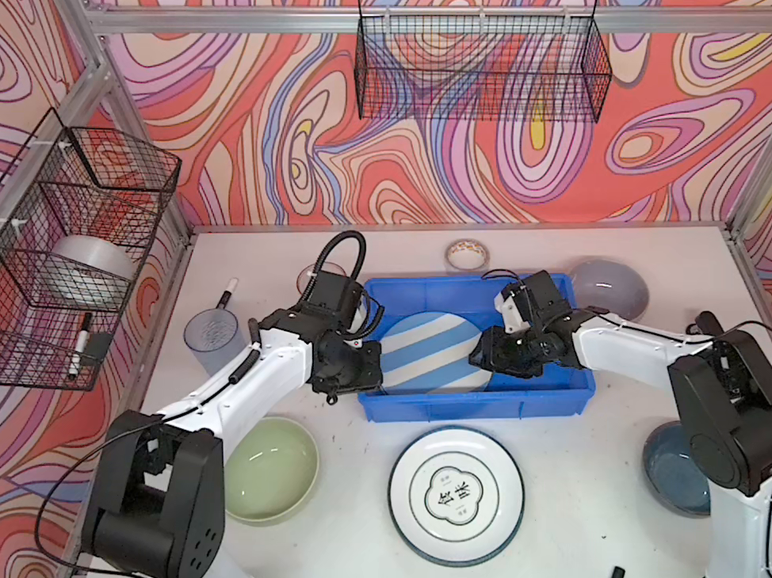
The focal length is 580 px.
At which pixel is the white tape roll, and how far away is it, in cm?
(78, 268), 70.8 cm
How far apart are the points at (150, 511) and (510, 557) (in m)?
0.524
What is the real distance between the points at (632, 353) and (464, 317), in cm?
44.6
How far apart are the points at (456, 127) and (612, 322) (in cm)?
56.0
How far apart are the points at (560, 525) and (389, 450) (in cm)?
27.8
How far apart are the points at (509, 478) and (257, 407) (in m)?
0.443
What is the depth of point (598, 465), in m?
0.912
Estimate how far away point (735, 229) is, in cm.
128.2
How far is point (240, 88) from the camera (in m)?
1.036
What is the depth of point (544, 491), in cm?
87.4
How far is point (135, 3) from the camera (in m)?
0.914
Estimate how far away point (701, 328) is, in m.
1.029
